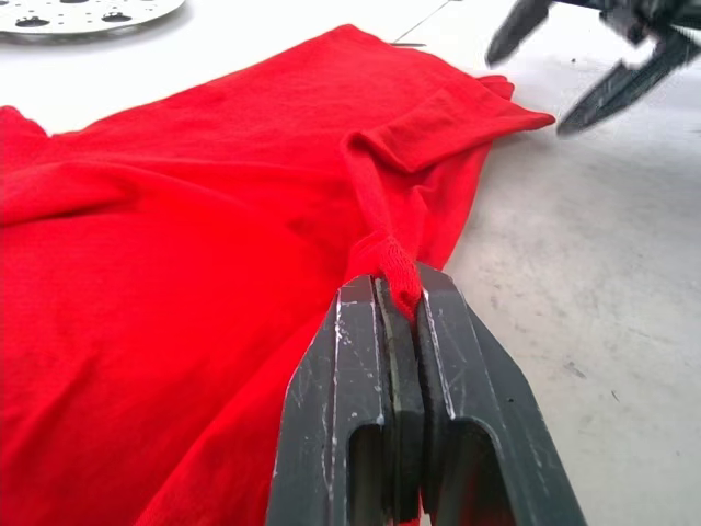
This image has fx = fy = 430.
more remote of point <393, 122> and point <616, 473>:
Point <393, 122>.
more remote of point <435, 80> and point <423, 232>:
Point <435, 80>.
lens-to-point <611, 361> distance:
16.6 centimeters.
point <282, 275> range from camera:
16.6 centimeters.
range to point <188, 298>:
15.4 centimeters.
